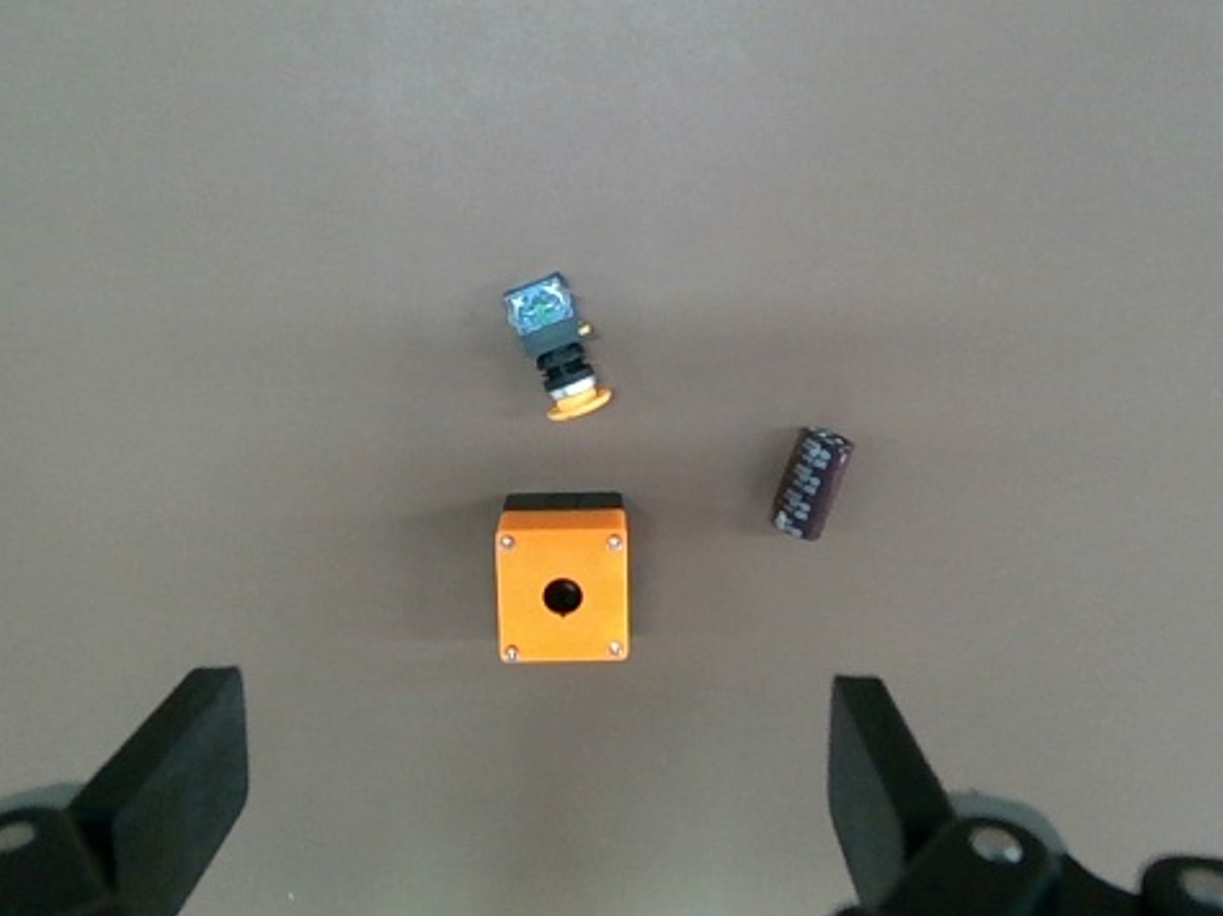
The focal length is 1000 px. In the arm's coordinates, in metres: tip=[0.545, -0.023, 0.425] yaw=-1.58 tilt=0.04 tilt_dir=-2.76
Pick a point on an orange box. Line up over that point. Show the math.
Orange box: at (561, 581)
Spot straight below the gripper: (576, 337)
Error right in the image ≈ -0.011 m
Error up in the image ≈ -0.136 m
Image right, in the arm's axes = (cos(yaw), sin(yaw)) = (cos(-1.58), sin(-1.58)) = (-0.009, -1.000)
Image up, in the arm's axes = (-sin(yaw), cos(yaw)) = (1.000, -0.009)
Move = error right × image right + error up × image up = -0.011 × (-0.009, -1.000) + (-0.136) × (1.000, -0.009) = (-0.136, 0.012) m
Goal = tip + move = (0.545, -0.023) + (-0.136, 0.012) = (0.409, -0.011) m
Length of the move = √((-0.136)² + 0.012²) = 0.137 m
Already lined up (within 0.02 m)? 0.137 ≥ 0.02, so no
